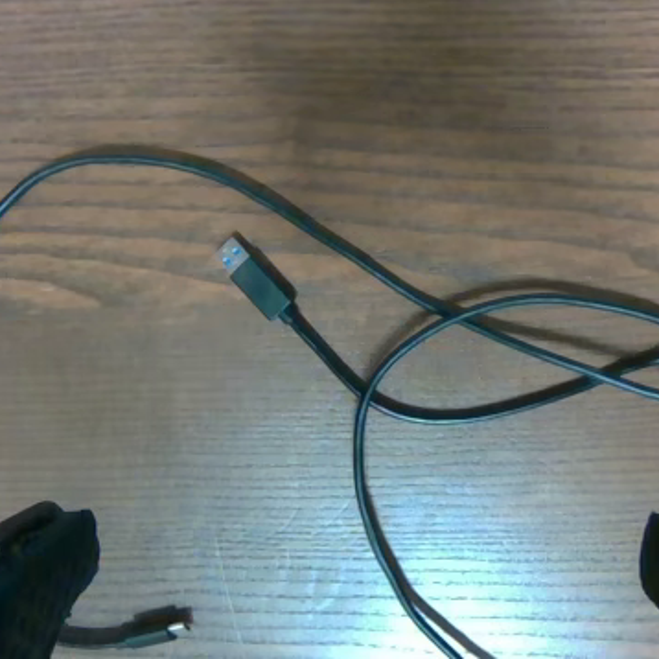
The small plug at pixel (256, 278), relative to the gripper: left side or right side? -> left
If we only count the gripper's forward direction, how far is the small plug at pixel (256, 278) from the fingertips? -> ~0.18 meters
